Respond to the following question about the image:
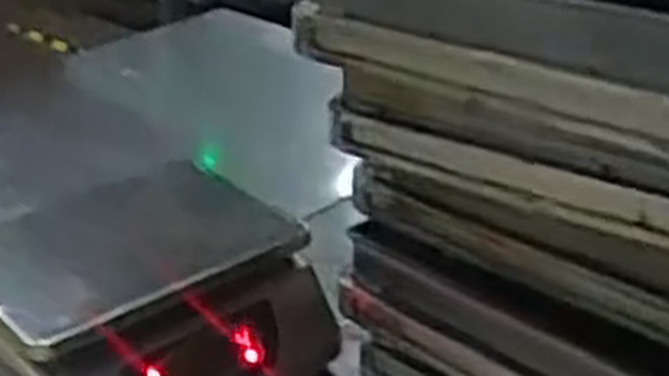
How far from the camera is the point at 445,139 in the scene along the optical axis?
2.597ft

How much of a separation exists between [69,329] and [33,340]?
0.024m

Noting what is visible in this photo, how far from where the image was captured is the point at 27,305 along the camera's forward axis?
770 mm

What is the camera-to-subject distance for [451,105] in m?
0.742

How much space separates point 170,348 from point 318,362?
146 mm

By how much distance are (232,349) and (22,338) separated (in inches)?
5.89

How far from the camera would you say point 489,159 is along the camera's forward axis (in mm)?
774

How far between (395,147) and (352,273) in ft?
0.333

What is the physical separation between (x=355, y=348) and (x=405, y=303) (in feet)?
0.391

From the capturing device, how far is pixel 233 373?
0.798m

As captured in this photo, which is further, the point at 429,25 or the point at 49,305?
the point at 49,305

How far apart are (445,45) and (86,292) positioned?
0.323 m

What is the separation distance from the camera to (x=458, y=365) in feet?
2.470

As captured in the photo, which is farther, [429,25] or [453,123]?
[453,123]

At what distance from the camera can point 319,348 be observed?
2.861ft

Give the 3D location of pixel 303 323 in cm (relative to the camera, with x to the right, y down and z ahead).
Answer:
(-2.4, 10.5, 85.9)

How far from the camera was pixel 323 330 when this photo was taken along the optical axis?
85.9 cm

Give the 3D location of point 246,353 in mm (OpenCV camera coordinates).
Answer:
(-64, 122, 813)

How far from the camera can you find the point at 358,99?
76.9 cm

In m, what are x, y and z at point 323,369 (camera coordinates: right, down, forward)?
(-0.009, 0.145, 0.888)
